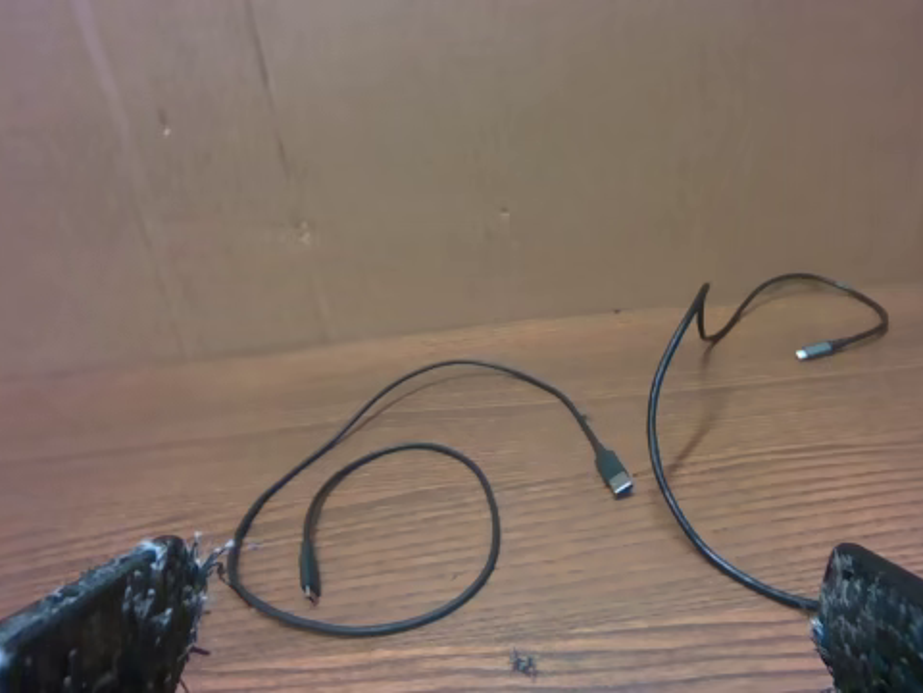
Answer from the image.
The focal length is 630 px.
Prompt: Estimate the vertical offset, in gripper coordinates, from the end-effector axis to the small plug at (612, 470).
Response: Down by 0.165 m.

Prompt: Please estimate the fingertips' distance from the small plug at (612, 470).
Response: ~0.309 m.

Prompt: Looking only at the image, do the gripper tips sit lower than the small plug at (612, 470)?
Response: Yes.

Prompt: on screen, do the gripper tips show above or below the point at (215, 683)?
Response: Above.

